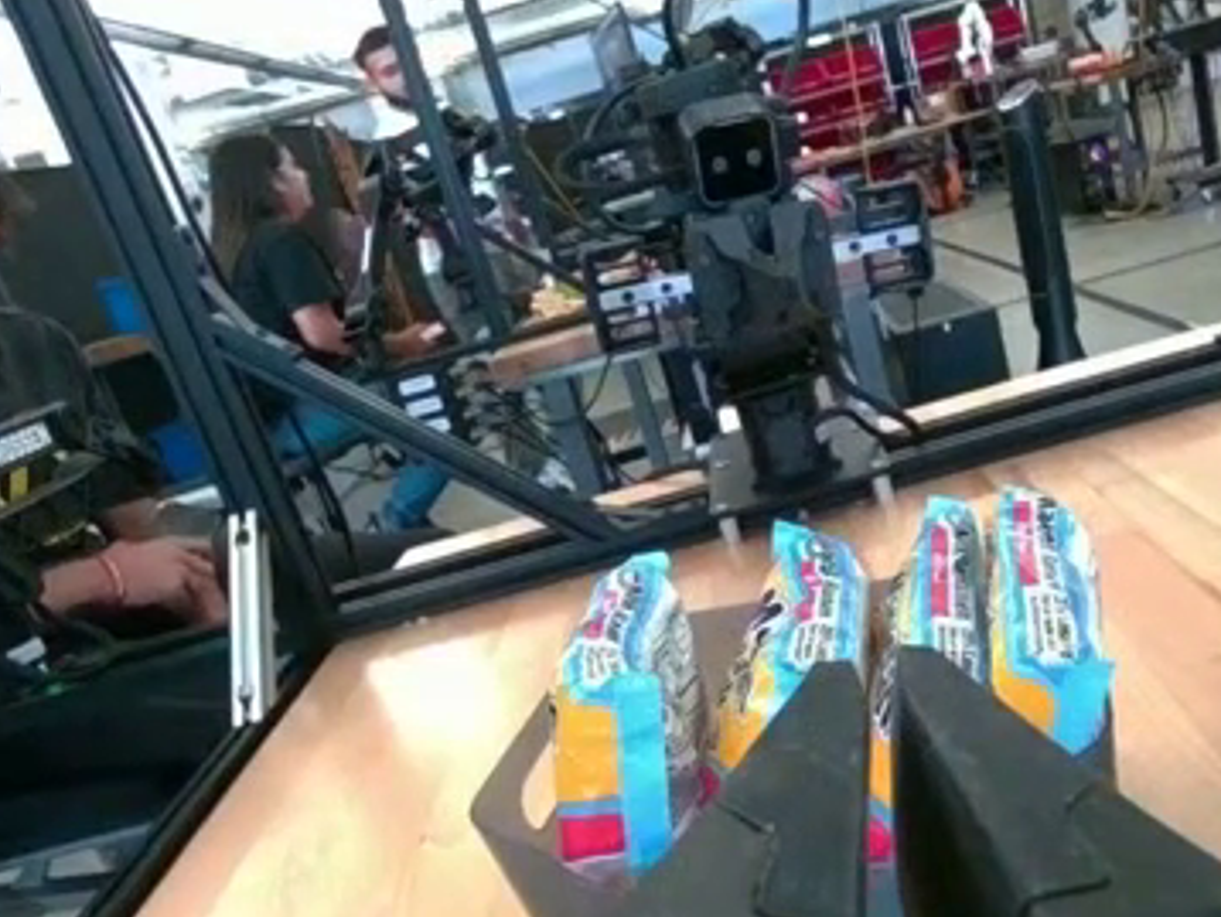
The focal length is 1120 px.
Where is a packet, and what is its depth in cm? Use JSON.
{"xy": [1045, 608], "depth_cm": 30.6}
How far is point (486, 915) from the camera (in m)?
0.430
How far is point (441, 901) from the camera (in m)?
0.445
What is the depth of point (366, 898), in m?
0.464
